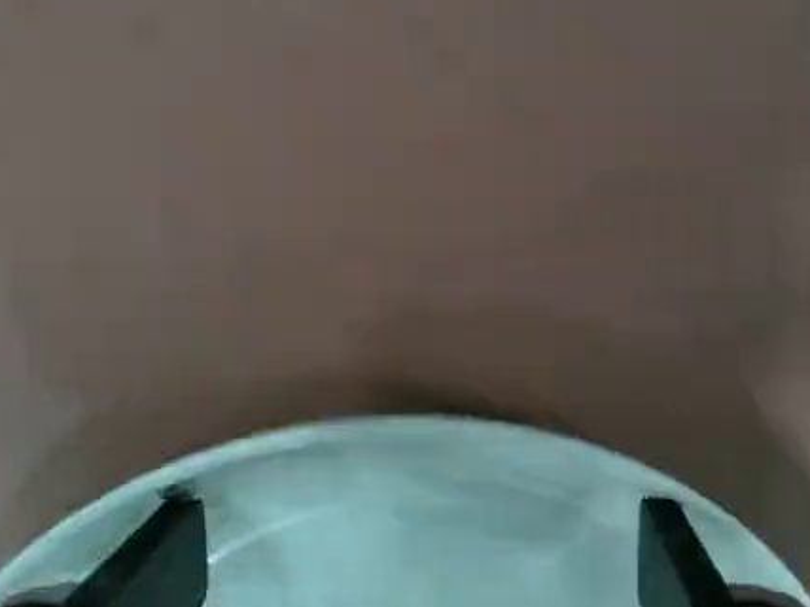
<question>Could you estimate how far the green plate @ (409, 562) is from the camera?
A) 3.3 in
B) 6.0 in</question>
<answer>B</answer>
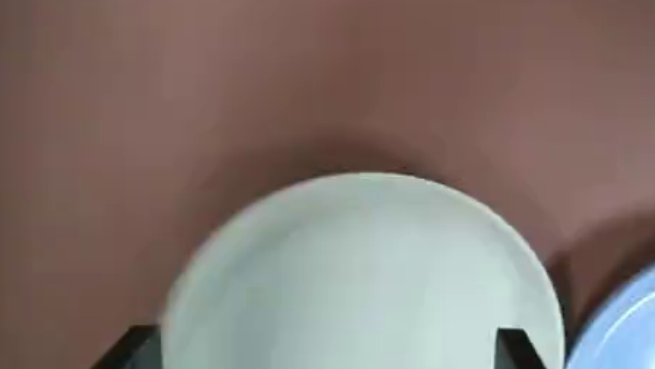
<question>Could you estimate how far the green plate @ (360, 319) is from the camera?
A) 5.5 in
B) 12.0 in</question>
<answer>B</answer>
